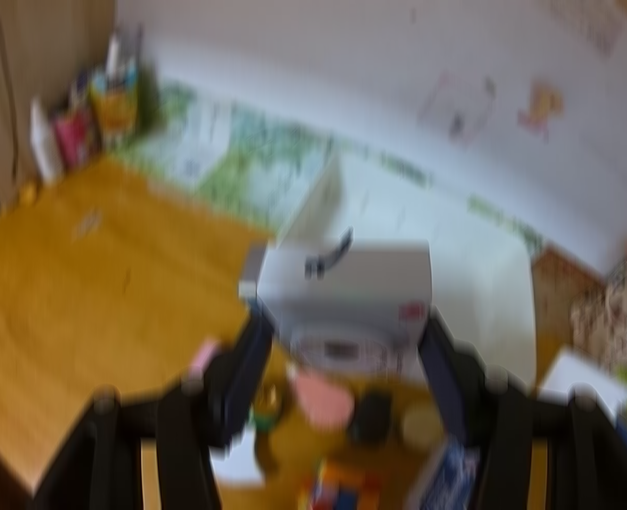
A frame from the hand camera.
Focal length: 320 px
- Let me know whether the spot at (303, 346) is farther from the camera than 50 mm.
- yes
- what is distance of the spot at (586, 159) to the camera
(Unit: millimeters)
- approximately 280 mm
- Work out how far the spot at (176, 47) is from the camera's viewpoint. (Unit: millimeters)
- approximately 365 mm
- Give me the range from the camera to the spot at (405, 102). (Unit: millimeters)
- approximately 334 mm
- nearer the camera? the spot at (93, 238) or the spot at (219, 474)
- the spot at (219, 474)
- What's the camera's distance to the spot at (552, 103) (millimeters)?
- approximately 255 mm
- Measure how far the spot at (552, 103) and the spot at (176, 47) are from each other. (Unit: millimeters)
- approximately 509 mm
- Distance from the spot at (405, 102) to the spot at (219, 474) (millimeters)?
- approximately 435 mm
